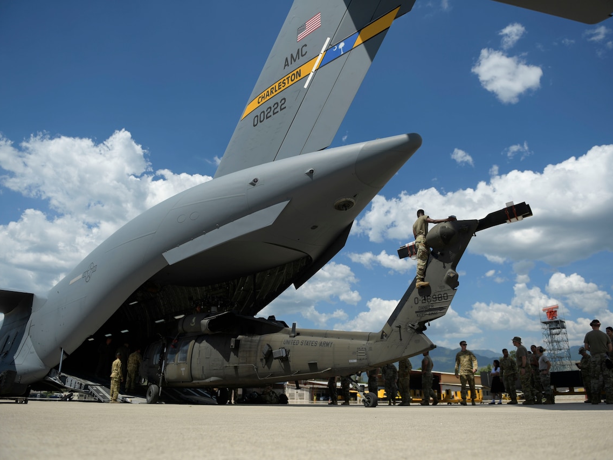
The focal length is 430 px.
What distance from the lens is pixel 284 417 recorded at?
4.63m

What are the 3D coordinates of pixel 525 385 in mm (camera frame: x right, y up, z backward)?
(4551, -3216, -8808)

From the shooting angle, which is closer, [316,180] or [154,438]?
[154,438]

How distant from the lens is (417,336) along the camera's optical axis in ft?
23.2

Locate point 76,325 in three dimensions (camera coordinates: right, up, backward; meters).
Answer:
(-5.50, -2.28, -10.54)

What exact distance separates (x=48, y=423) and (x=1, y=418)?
0.89 m

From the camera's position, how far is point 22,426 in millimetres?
3341

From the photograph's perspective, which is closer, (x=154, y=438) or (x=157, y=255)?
(x=154, y=438)

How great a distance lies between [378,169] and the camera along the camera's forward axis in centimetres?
721

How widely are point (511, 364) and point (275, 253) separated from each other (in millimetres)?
5991

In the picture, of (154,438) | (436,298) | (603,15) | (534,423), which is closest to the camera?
(154,438)

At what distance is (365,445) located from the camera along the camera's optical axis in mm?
2396

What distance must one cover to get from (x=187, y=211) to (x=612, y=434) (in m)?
8.05

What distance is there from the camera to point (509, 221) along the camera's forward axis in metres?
6.84

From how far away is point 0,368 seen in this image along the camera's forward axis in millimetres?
12625

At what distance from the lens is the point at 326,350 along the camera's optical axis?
7844mm

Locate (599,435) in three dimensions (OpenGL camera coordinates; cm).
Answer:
(182, -127, -262)

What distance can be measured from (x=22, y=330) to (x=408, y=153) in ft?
40.7

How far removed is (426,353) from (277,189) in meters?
4.17

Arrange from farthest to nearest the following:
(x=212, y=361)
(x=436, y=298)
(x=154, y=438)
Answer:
(x=212, y=361) → (x=436, y=298) → (x=154, y=438)

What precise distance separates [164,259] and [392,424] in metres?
6.75

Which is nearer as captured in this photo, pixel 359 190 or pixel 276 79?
pixel 359 190

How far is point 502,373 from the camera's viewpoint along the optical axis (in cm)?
1008
